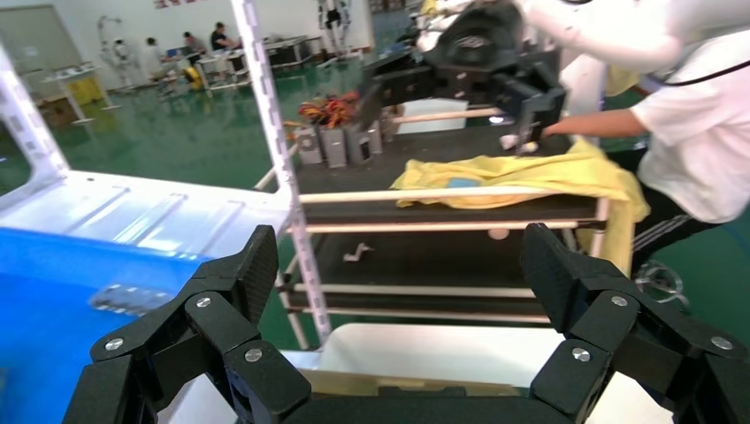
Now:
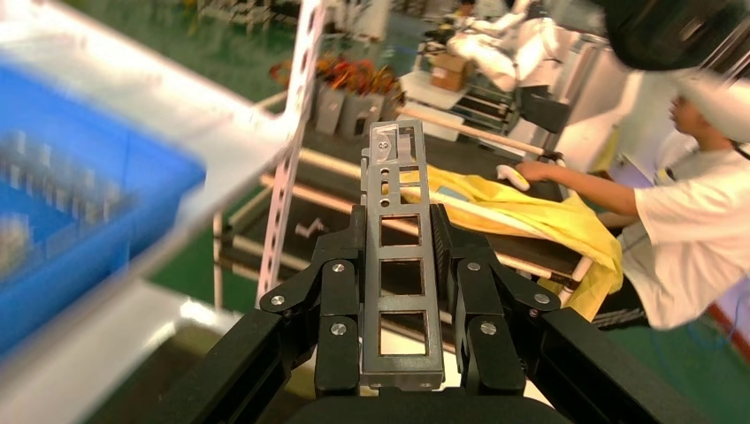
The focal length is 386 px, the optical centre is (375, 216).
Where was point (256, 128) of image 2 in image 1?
[266, 204]
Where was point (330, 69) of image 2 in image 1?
[322, 111]
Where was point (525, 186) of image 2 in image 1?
[533, 148]
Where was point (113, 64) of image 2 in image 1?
[151, 197]
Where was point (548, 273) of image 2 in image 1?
[574, 223]
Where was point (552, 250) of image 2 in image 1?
[566, 201]
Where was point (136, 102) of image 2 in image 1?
[174, 221]
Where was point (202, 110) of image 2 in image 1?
[220, 208]
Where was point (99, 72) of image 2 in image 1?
[144, 209]
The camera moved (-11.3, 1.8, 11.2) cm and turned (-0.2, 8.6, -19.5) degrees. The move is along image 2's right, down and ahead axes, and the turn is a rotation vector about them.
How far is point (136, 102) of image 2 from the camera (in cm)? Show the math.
In image 1: (174, 221)
Lens distortion: small
With the camera's turn undone = (174, 221) rotated by (0.2, -8.6, 19.5) degrees = (106, 136)
Disparity in y = 136 - 102 = 34 px
Pixels from centre = 136 - 216 = -80 px
Depth = (focal length · move down - pixels from centre · move ahead) / disparity = (386 · 1.8 - (-80) · 11.2) / 34 = (694.8 - (-896)) / 34 = 1590.8 / 34 = 46.8 cm
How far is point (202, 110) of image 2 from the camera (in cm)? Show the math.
In image 1: (220, 208)
Lens distortion: small
With the camera's turn undone = (220, 208) rotated by (0.2, -8.6, 19.5) degrees = (162, 141)
Disparity in x = 162 - 202 = -40 px
Pixels from centre = 162 - 375 = -213 px
Depth = (focal length · move right - pixels from centre · move ahead) / disparity = (386 · (-11.3) - (-213) · 11.2) / (-40) = (-4361.8 - (-2385.6)) / (-40) = -1976.2 / (-40) = 49.4 cm
